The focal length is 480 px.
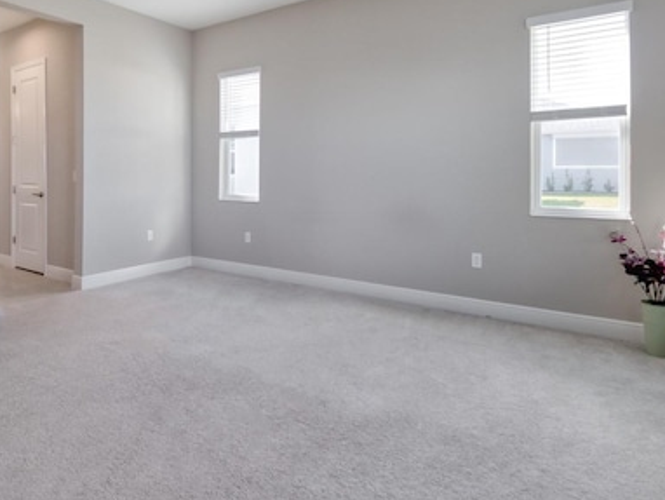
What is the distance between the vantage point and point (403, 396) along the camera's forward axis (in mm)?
2769

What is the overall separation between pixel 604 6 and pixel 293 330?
10.6 feet

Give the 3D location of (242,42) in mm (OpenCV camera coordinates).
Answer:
(-1041, -2403, 5246)

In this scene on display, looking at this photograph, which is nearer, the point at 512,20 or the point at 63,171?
the point at 512,20

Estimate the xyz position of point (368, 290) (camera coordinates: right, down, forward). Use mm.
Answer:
(305, 351, 4838)

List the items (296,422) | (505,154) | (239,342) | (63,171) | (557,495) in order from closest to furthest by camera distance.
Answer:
(557,495)
(296,422)
(239,342)
(505,154)
(63,171)

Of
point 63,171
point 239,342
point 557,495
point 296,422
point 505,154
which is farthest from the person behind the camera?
point 63,171

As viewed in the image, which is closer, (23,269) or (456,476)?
(456,476)

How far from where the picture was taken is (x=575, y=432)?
2.51 metres

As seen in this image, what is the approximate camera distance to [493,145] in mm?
4068

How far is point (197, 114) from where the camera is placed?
5.70m

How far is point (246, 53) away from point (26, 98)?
8.82 feet

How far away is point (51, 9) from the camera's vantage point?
13.1 feet

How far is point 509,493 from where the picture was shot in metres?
2.01

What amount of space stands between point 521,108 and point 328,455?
9.90ft

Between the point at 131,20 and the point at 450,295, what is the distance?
431 centimetres

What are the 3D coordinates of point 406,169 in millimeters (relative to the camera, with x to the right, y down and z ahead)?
(642, -751, 4474)

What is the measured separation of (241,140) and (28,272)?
2970 mm

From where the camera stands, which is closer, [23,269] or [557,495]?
[557,495]

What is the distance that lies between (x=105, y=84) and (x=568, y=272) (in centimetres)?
454

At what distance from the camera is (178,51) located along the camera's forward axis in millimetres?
5447

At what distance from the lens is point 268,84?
512cm

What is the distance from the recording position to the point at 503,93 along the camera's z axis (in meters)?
3.96
